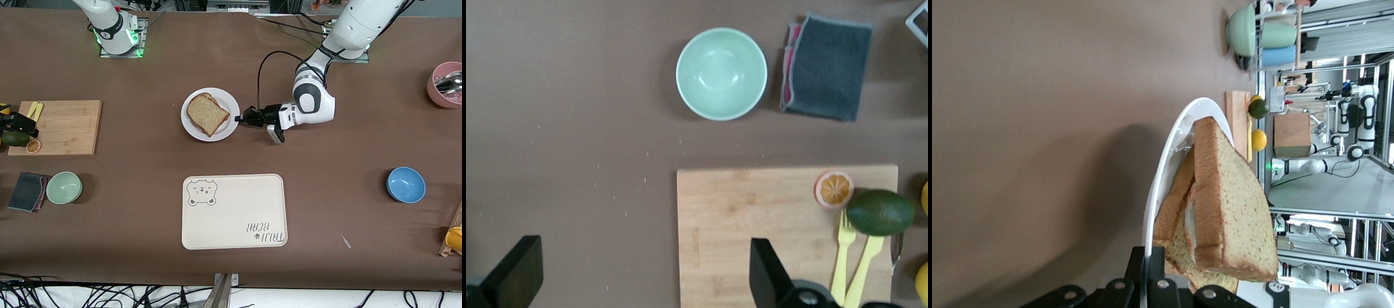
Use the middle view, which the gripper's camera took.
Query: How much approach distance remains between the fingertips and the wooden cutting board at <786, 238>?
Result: Only counting the approach direction, the wooden cutting board at <786, 238> is forward of the fingertip plane by 0.353m.
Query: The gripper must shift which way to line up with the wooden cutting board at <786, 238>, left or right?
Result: The wooden cutting board at <786, 238> lies to the gripper's right.
